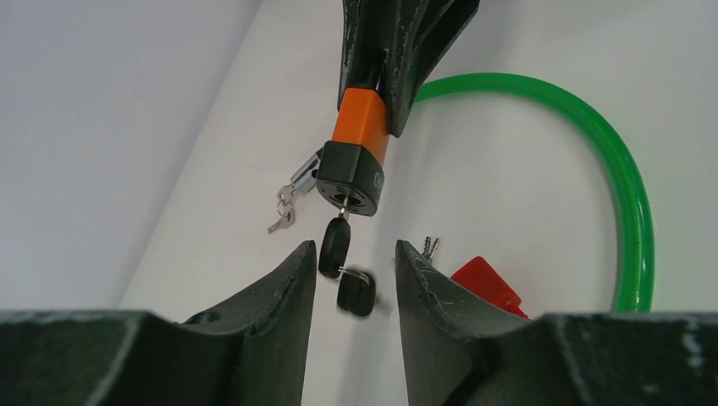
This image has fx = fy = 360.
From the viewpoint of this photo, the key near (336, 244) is 13.7 centimetres away.
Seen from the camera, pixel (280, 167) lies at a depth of 42.8 centimetres.
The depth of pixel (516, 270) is 20.5 centimetres.
